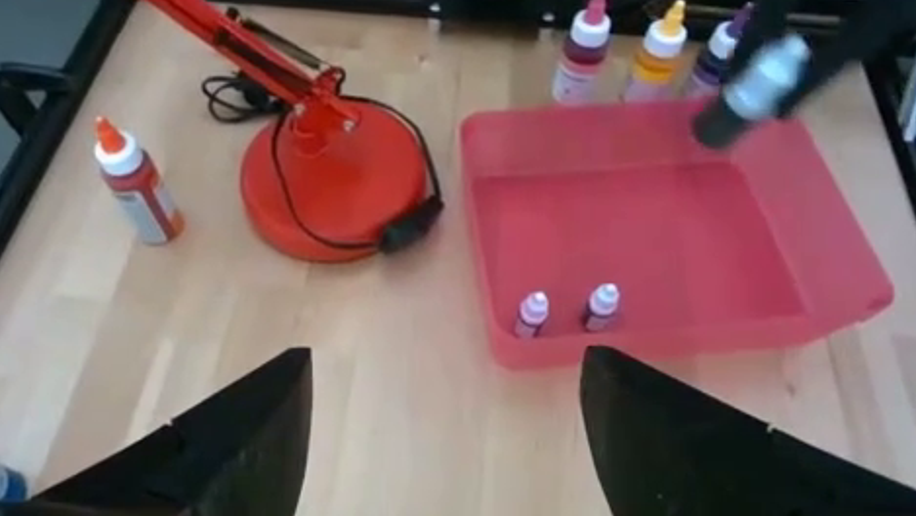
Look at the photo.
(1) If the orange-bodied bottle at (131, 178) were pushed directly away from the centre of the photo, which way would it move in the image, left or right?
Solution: left
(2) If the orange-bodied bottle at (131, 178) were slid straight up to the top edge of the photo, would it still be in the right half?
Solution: no
